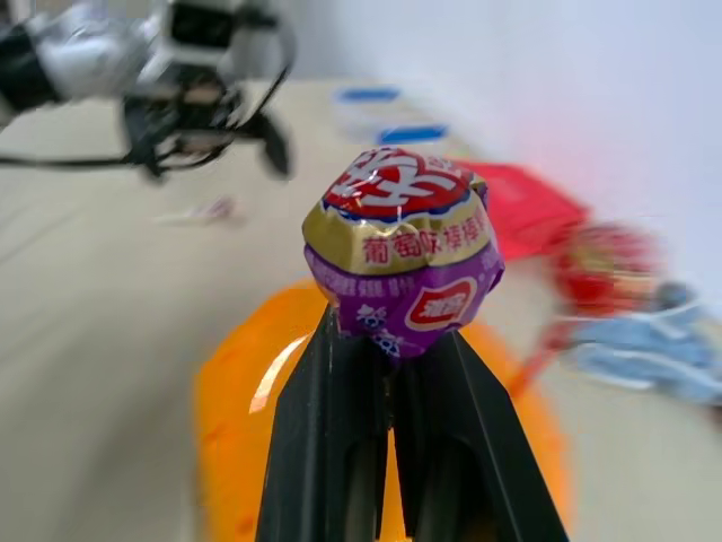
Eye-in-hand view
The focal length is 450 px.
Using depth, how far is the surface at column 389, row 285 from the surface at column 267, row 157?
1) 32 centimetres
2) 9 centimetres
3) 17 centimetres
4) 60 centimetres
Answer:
1
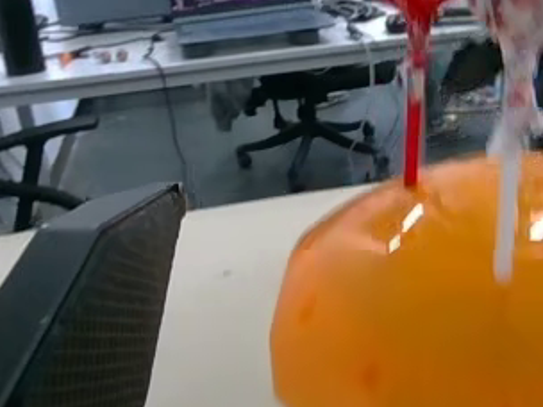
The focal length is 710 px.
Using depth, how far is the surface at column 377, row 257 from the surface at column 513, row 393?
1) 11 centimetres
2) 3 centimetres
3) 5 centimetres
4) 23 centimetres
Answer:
3
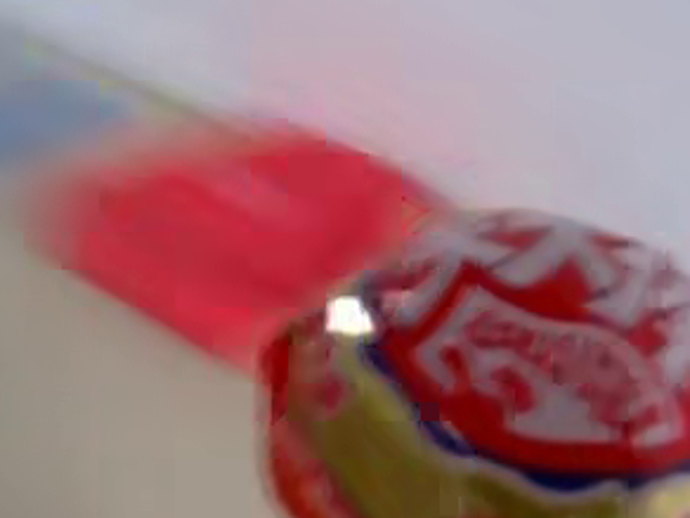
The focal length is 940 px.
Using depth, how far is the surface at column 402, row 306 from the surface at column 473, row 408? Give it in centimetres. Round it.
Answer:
1 centimetre.
